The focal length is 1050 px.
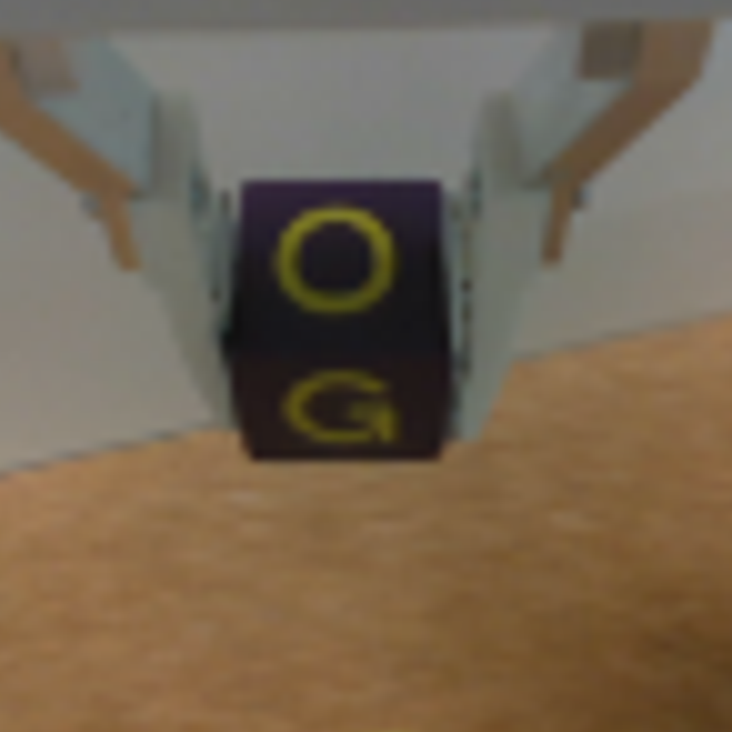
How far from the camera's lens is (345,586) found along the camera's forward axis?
354 millimetres

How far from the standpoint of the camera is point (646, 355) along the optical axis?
0.400 metres

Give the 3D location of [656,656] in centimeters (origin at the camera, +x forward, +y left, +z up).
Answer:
(32.2, -8.9, -8.9)

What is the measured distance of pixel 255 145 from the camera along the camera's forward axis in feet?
1.401

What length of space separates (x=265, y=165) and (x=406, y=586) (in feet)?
0.597

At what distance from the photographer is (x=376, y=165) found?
0.430 metres

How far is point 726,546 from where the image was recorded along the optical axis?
0.343 m

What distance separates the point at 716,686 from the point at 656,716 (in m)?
0.021

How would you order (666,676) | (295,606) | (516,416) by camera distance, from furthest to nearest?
(516,416), (295,606), (666,676)

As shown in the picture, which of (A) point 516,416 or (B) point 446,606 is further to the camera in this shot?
(A) point 516,416

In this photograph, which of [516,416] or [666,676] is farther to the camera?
[516,416]

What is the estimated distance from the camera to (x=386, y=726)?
0.321 meters

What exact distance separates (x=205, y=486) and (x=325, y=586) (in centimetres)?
6.5

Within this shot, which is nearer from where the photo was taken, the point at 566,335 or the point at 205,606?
the point at 205,606

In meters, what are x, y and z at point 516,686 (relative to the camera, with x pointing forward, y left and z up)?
(0.323, -0.046, -0.098)

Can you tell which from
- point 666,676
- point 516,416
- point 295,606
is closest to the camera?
point 666,676

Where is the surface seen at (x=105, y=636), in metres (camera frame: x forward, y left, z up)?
(0.357, 0.087, -0.091)

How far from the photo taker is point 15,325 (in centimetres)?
40.4

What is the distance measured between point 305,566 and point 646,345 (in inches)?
6.09

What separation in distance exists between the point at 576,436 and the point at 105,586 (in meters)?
0.175

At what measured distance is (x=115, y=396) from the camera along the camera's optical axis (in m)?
0.410

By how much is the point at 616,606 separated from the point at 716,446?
2.88 inches

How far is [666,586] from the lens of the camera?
0.337 metres
